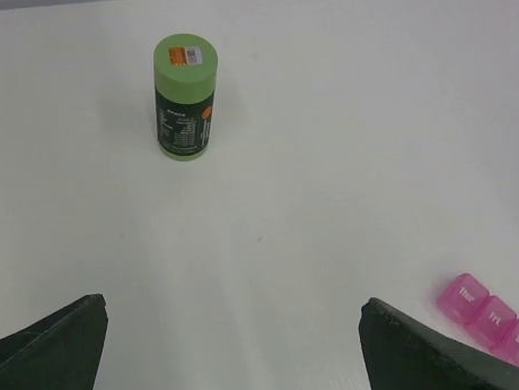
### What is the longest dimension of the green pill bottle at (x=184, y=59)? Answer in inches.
roughly 4.3 in

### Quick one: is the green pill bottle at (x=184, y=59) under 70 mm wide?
yes

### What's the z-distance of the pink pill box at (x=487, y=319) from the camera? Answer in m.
roughly 0.370 m

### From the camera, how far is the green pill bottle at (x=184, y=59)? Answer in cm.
roughly 33.1 cm

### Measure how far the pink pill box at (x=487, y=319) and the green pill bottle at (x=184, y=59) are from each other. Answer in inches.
roughly 12.8 in

